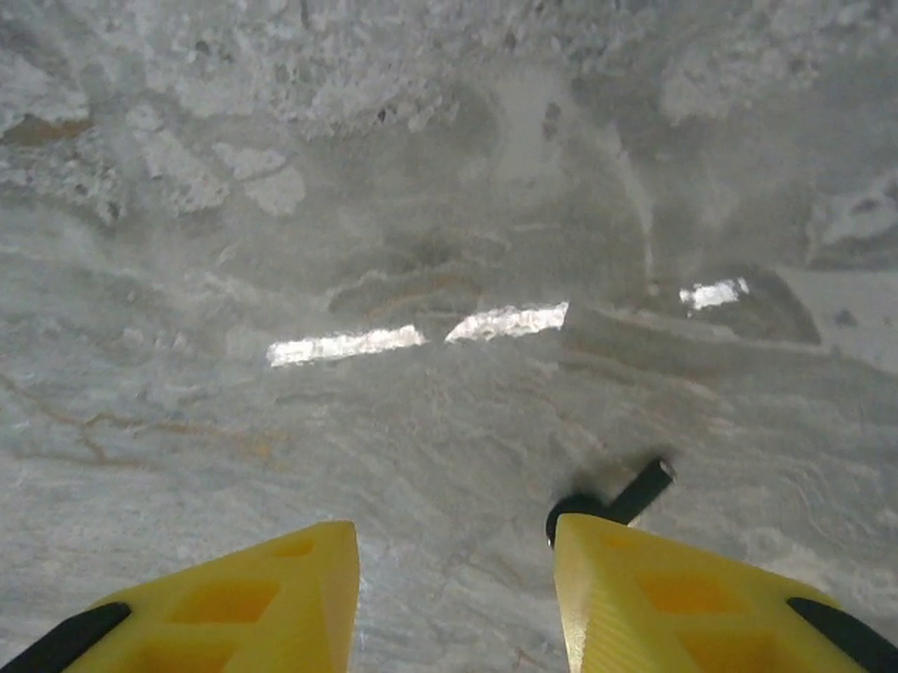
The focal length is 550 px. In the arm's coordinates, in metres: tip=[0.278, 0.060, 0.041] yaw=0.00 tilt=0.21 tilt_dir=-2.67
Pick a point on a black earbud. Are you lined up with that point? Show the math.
Black earbud: at (641, 491)
Going straight down, the gripper lands at: (482, 424)
Error right in the picture ≈ 0.035 m
Error up in the picture ≈ -0.011 m
Picture right, in the arm's axes = (cos(yaw), sin(yaw)) = (cos(0.00), sin(0.00)) = (1.000, 0.000)
Picture up, in the arm's axes = (-sin(yaw), cos(yaw)) = (0.000, 1.000)
Move = error right × picture right + error up × picture up = 0.035 × (1.000, 0.000) + (-0.011) × (0.000, 1.000) = (0.035, -0.011) m
Target = tip + move = (0.278, 0.060) + (0.035, -0.011) = (0.313, 0.049) m
Distance to move = √(0.035² + (-0.011)²) = 0.037 m
Lined up (within 0.02 m)? 0.037 ≥ 0.02, so no
